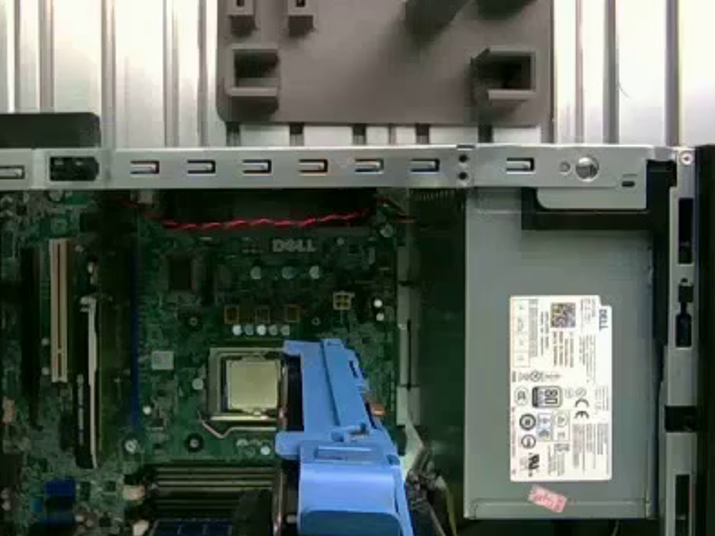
what is distance of point (362, 355) to the camera

17.4 inches

Please tell me the depth of point (489, 38) as seen from the camera.

17.6 inches

Would point (261, 375) be more than 7.8 inches from the camera in this shot?

yes

I need to know if point (62, 377) is closer than 35 inches to the camera.

yes

What's the z-distance of point (76, 102) from the camera?

16.9 inches

